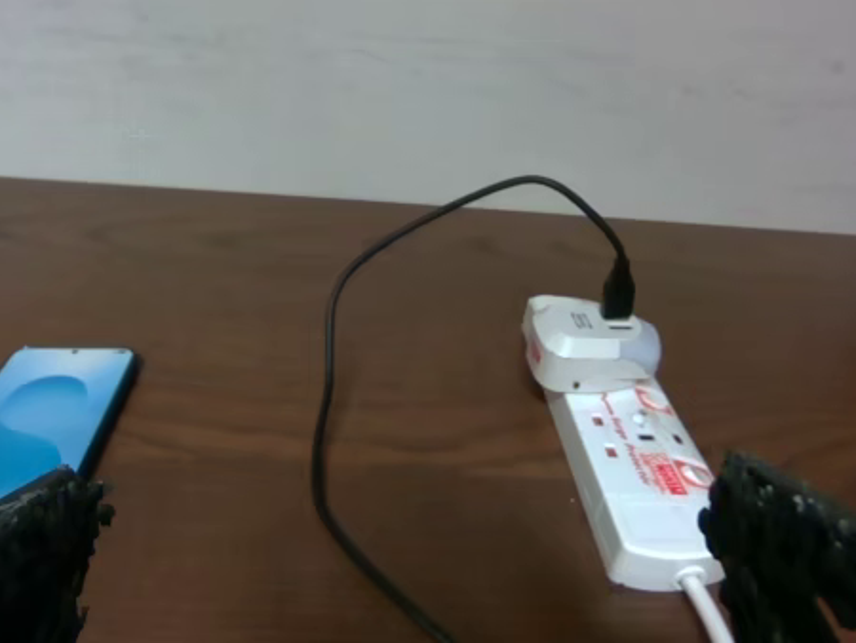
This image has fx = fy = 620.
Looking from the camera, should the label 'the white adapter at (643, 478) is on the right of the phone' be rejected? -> No.
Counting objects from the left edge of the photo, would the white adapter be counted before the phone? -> No.
